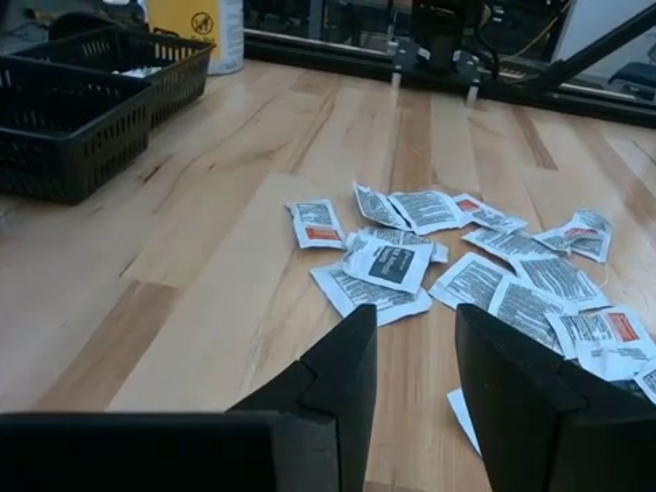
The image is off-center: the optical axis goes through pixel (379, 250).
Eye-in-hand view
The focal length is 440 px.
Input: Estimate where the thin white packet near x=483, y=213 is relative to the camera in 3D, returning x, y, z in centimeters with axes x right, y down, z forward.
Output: [8.1, -2.8, 34.5]
